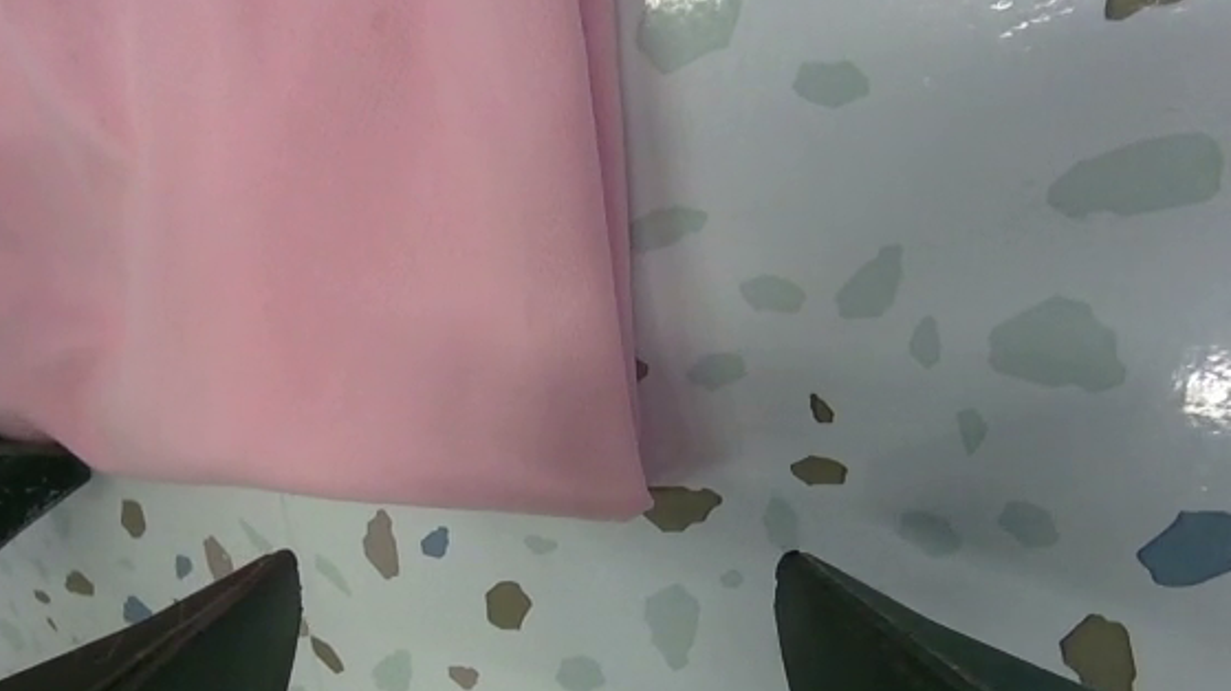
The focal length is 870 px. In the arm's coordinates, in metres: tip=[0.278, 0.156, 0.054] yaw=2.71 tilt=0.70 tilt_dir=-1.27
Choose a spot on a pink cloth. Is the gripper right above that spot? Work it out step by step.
Pink cloth: pixel (278, 188)
Going straight down, the gripper lands at: (618, 506)
Error right in the picture ≈ -0.075 m
Error up in the picture ≈ 0.060 m
Picture right, in the arm's axes = (cos(yaw), sin(yaw)) = (cos(2.71), sin(2.71)) = (-0.908, 0.418)
Picture up, in the arm's axes = (-sin(yaw), cos(yaw)) = (-0.418, -0.908)
Move = error right × picture right + error up × picture up = -0.075 × (-0.908, 0.418) + 0.060 × (-0.418, -0.908) = (0.043, -0.086) m
Target = tip + move = (0.278, 0.156) + (0.043, -0.086) = (0.321, 0.070) m
Length of the move = √(0.043² + (-0.086)²) = 0.096 m
Lined up (within 0.02 m)? 0.096 ≥ 0.02, so no
